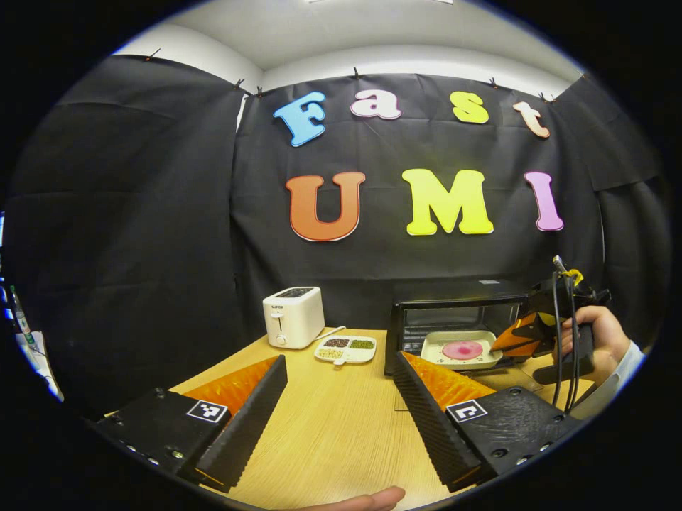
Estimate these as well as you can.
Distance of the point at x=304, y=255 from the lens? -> 86.8 cm
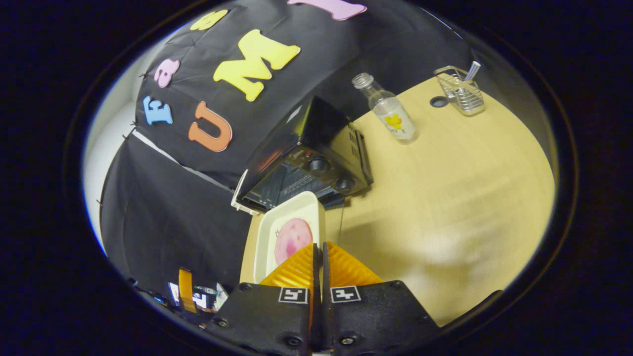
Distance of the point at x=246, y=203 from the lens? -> 46.7 cm
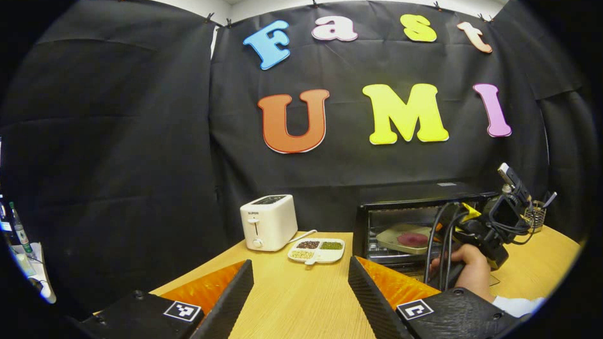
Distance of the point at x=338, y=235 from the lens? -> 71.2 cm
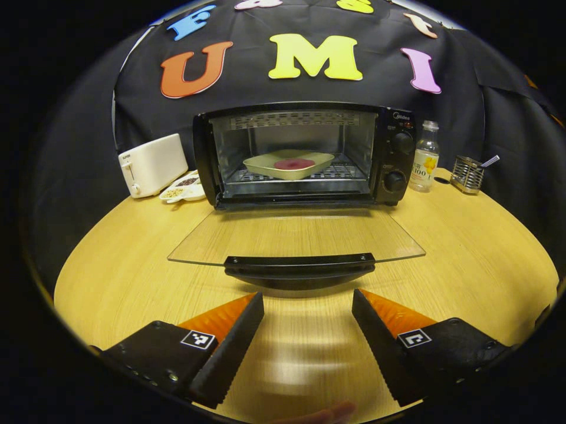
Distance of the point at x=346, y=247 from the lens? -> 23.3 cm
